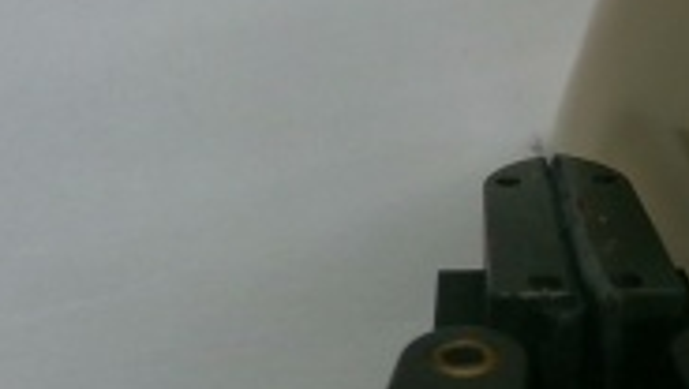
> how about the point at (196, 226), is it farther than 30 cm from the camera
no
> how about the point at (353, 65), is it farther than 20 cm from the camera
no
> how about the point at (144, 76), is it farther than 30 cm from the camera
no
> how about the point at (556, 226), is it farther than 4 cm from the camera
yes
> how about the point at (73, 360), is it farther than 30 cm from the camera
no
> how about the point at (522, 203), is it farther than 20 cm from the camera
no
